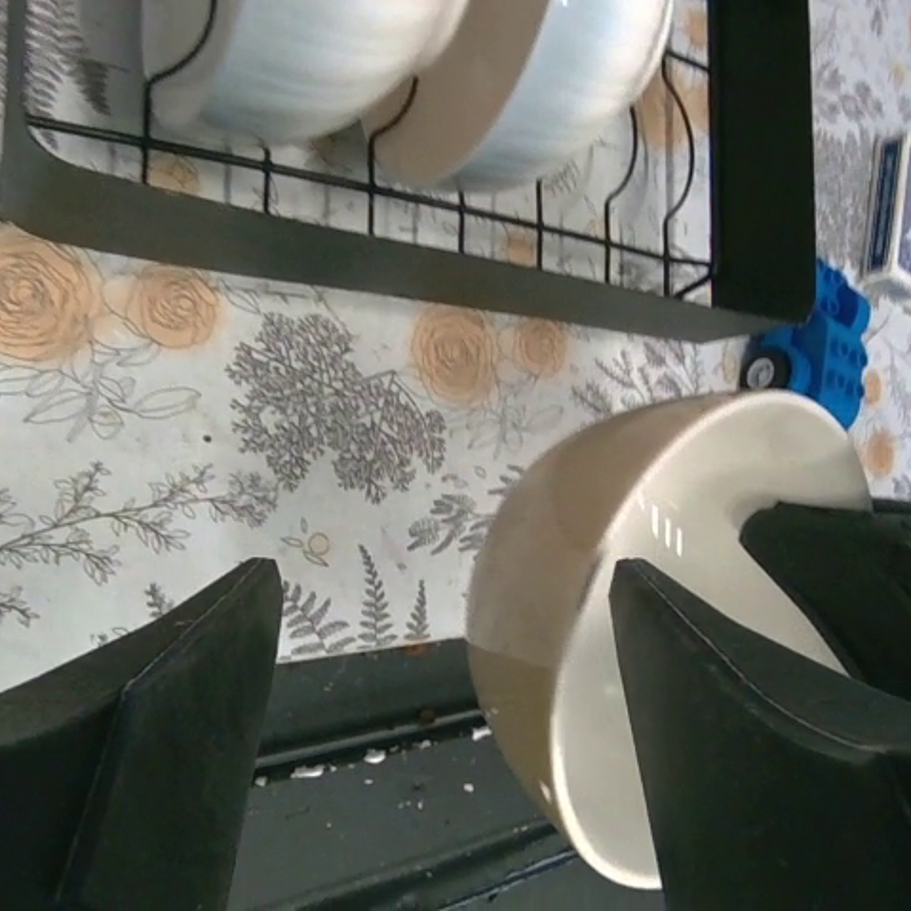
Input: Is the TCP nearer the blue toy block seen at (809, 358) or the white bowl seen at (299, 59)?
[A] the white bowl
[B] the blue toy block
Output: A
Input: Is the flower-patterned beige bowl seen at (611, 482) within a radius of 2.3 inches around the gripper fingertips?
[A] No
[B] Yes
Output: B
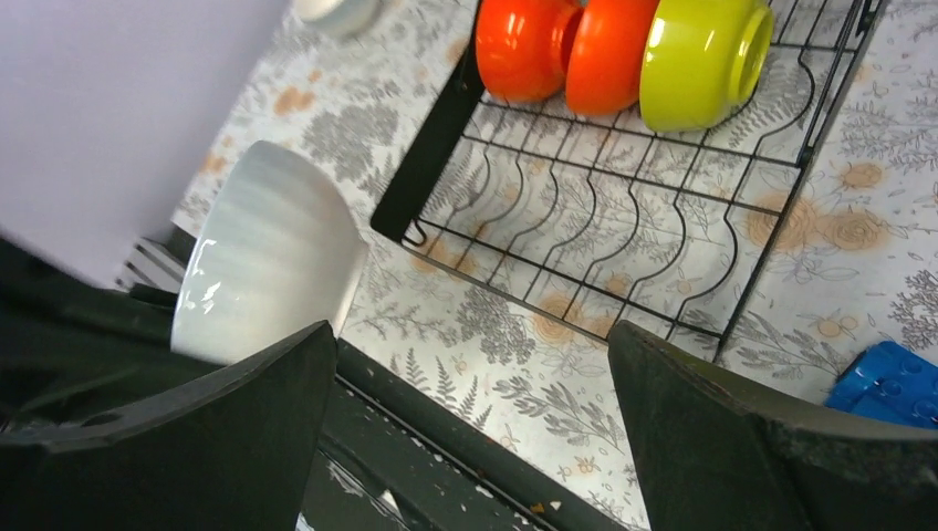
Input: Is the white bowl seen at (278, 259) within a radius of 5 inches around the gripper fingertips?
[A] Yes
[B] No
Output: A
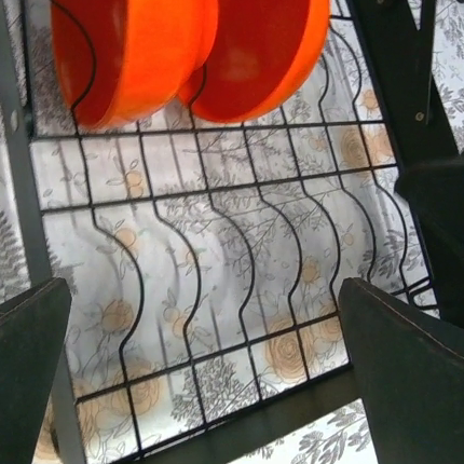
Input: Is the orange bowl seen at (133, 5) within a radius of 2 inches around the gripper fingertips?
[A] No
[B] Yes
Output: A
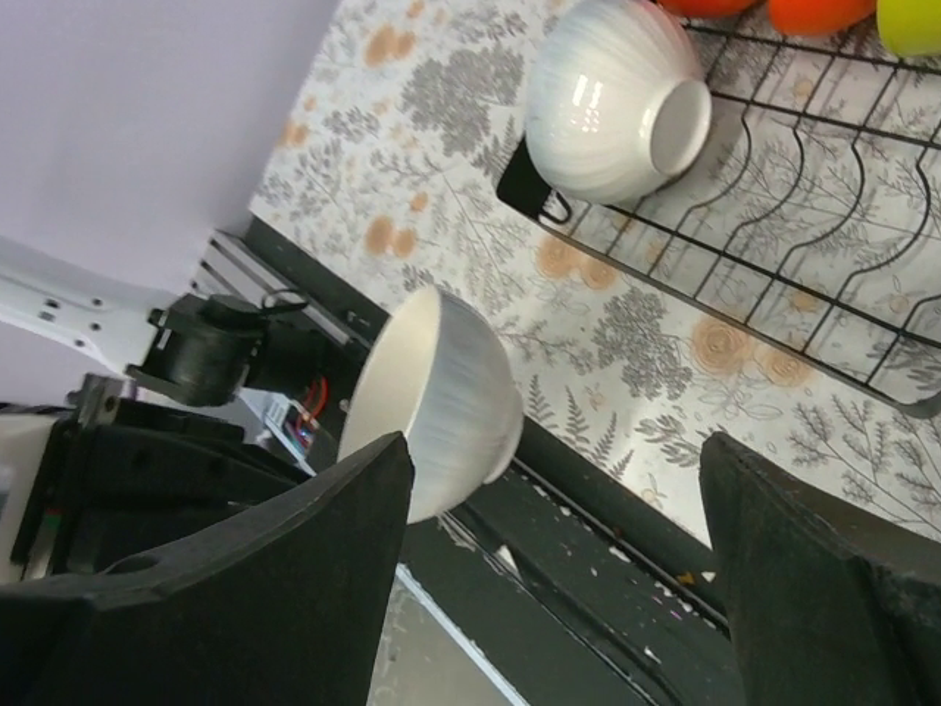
Input: Is the white bowl seen at (618, 106) within a radius of 20 inches around the gripper fingertips?
[A] Yes
[B] No
Output: A
